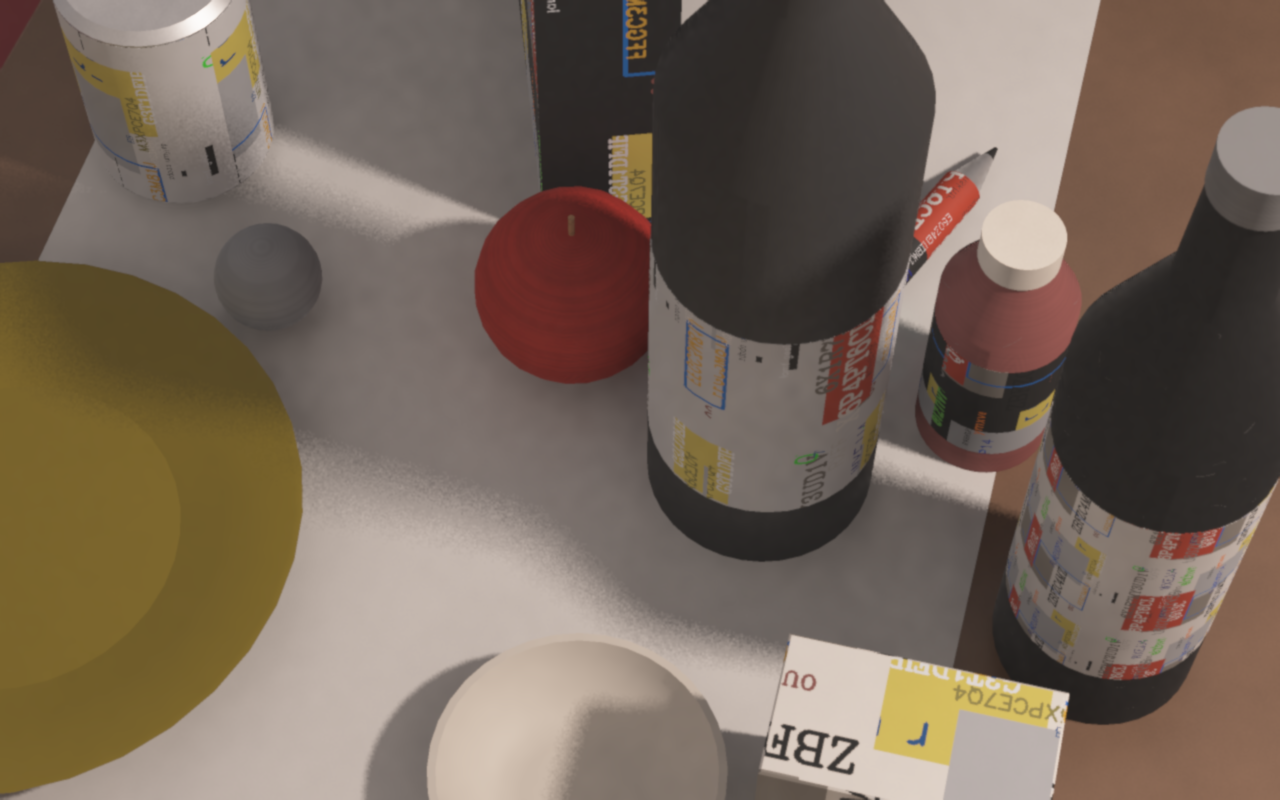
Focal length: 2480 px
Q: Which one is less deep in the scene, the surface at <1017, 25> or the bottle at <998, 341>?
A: the bottle at <998, 341>
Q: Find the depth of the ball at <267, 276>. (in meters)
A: roughly 0.967 m
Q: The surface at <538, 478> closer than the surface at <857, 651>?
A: no
